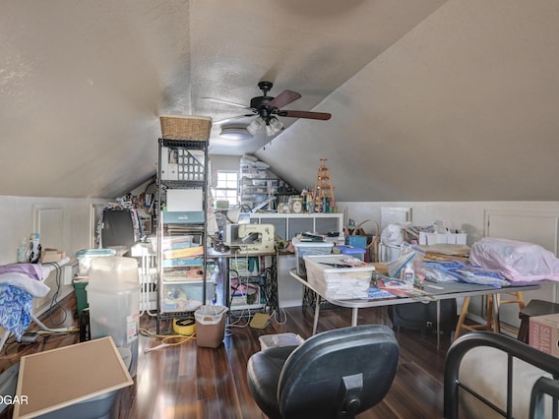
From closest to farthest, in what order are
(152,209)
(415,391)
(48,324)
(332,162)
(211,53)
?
(415,391)
(211,53)
(48,324)
(332,162)
(152,209)

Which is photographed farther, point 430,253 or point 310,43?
point 430,253

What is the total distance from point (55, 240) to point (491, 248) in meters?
4.56

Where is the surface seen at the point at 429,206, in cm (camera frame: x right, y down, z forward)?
(207, -5, 398)

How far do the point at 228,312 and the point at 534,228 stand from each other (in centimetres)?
312

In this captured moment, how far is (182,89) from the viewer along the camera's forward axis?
299 cm

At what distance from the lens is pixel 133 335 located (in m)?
2.06

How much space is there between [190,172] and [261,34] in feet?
4.72

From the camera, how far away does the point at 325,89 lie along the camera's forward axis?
3.25m

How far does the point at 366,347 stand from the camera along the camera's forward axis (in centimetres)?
93

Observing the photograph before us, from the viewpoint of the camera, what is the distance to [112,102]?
230 cm

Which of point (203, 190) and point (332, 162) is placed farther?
point (332, 162)

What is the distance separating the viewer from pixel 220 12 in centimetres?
188

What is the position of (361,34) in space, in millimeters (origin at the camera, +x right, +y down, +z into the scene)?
(617, -1323, 2153)

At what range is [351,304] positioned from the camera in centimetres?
158

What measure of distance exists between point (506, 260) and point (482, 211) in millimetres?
1351

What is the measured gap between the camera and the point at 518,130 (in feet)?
7.27

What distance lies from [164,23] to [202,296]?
2.41 metres

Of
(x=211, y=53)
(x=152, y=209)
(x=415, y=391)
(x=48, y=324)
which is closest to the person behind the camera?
(x=415, y=391)

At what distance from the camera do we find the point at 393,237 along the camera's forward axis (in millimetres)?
3943

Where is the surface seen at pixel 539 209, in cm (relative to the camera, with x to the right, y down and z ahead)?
(237, 0, 266)

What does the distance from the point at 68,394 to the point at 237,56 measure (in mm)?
2563

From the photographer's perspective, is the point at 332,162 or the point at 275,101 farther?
the point at 332,162
